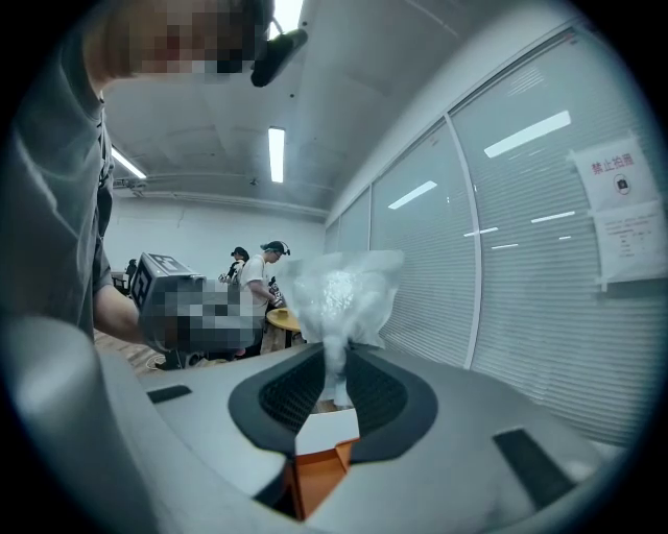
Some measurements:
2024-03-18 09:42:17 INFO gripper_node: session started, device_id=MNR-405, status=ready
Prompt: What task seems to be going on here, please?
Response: A gripper is being used to pick up and hold a plastic bag.

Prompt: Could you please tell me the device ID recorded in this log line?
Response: MNR-405

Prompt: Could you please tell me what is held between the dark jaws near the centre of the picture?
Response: A clear plastic bag

Prompt: How far off is the spot at pixel x=294, y=325 from whoever took this picture? [m] Digits only.
Response: 1.5

Prompt: what is distance of the spot at pixel x=317, y=126 to the camera
[m] Digits only.
Response: 2.1

Prompt: Which one's nearer, the bag at x=339, y=296 or the spot at pixel x=301, y=121?
Response: bag at x=339, y=296

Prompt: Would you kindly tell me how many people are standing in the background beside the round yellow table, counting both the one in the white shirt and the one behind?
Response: Two

